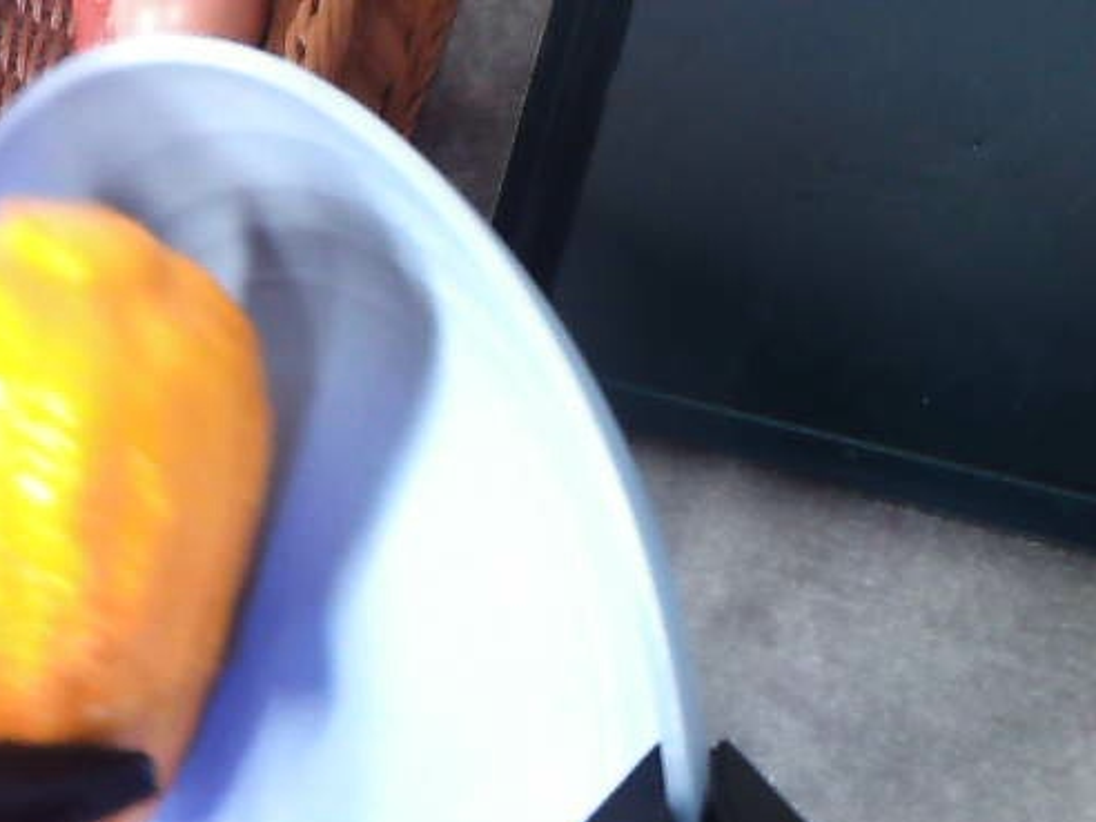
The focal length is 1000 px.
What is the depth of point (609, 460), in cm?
10.2
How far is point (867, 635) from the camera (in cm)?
23.0
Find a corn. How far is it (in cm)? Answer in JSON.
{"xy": [81, 513], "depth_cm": 13.1}
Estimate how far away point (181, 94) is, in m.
0.14
